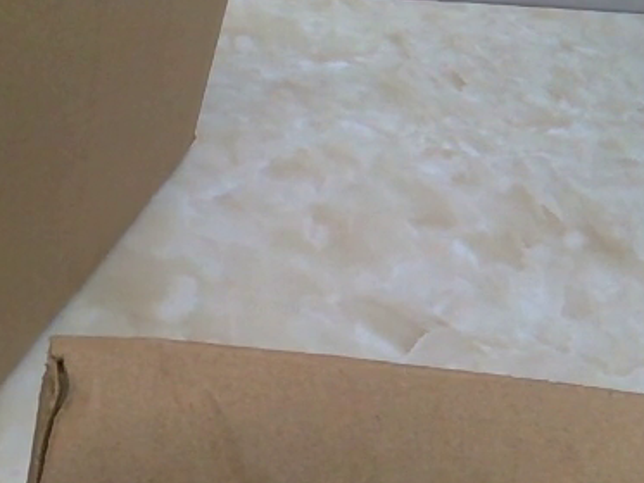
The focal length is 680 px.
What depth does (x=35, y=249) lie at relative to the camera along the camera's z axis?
0.193 meters

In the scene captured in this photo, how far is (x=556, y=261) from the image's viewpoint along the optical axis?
1.181ft

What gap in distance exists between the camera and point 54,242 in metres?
0.204

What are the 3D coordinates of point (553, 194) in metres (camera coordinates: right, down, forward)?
(0.124, -0.025, 0.391)

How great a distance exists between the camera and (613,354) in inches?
13.21

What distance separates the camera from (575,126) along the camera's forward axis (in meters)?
0.438

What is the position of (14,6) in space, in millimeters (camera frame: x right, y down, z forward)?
(-60, -47, 131)

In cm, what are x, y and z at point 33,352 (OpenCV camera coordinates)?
(-10.2, 3.9, 22.7)

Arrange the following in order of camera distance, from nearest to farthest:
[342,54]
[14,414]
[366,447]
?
1. [366,447]
2. [14,414]
3. [342,54]

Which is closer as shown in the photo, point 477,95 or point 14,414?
point 14,414

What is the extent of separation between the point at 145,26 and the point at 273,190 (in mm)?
125

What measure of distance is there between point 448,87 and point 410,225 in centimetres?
11.7

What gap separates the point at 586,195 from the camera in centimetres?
40.1

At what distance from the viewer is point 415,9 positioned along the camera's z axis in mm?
451

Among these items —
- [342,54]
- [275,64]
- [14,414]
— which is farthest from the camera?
[342,54]

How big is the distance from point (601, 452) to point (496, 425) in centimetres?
1.7

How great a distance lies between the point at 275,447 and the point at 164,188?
214mm

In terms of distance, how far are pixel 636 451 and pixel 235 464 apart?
0.211 ft

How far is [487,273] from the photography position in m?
0.336

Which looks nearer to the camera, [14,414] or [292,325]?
[14,414]

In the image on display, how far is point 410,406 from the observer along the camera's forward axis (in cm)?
10.5

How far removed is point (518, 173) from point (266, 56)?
0.151 metres
